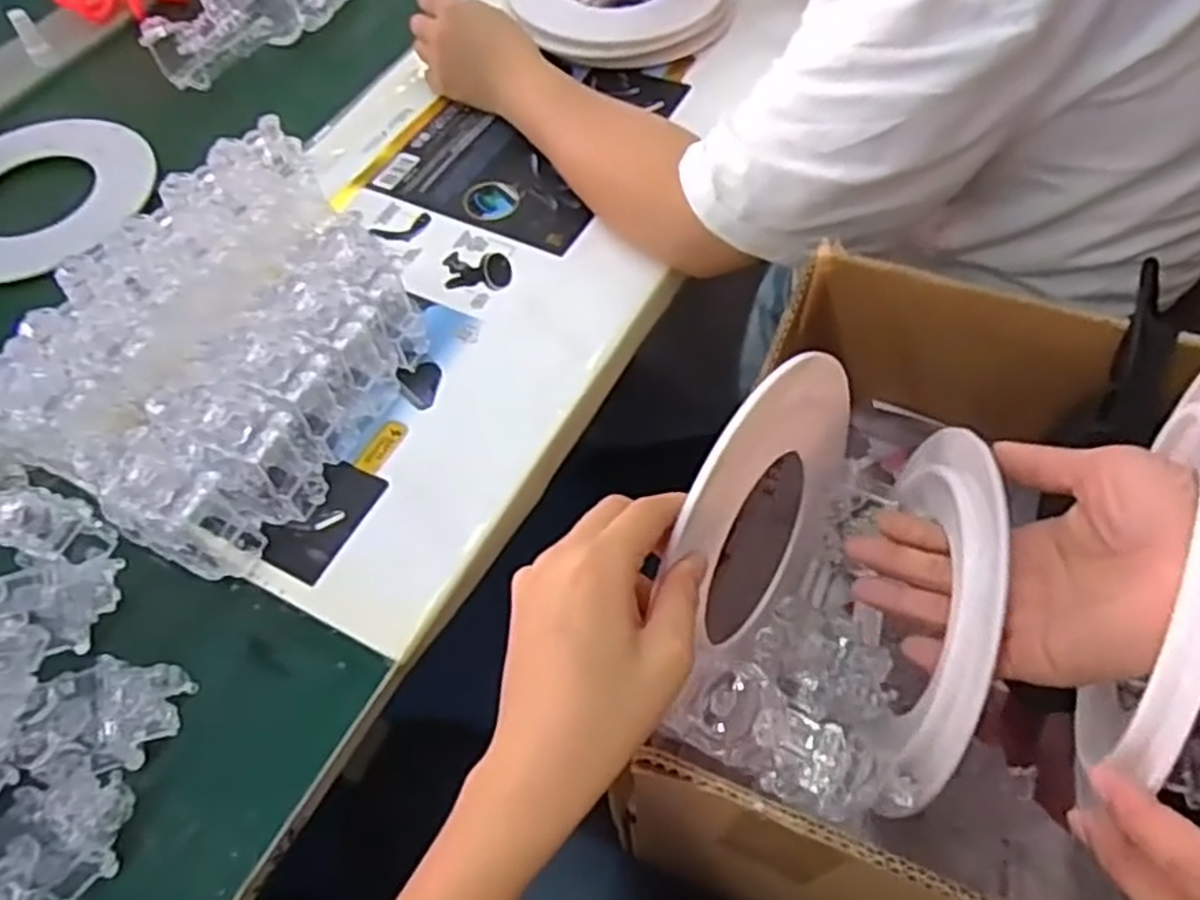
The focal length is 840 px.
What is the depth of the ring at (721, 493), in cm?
39.8
